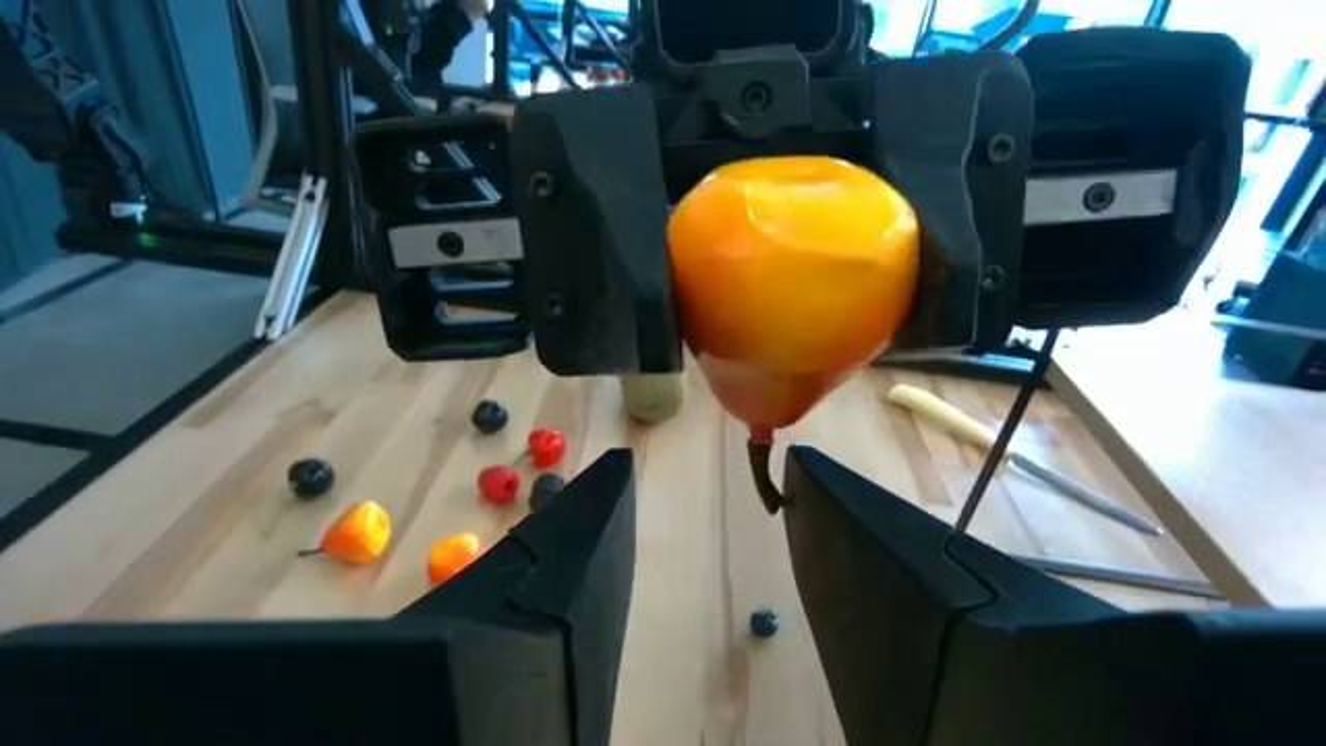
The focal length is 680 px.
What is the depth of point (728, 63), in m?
0.14
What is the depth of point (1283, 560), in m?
0.23
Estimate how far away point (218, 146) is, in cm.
251.2
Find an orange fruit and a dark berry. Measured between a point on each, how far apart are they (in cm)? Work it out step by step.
Orange fruit: at (794, 231), depth ≈ 7.1 cm
Dark berry: at (311, 475), depth ≈ 39.6 cm
Offset across the image ≈ 23.1 cm
Depth offset = 39.6 - 7.1 = 32.5 cm
Straight-line distance = √(offset across the image² + depth offset²) = √(23.1² + 32.5²) = 39.9 cm
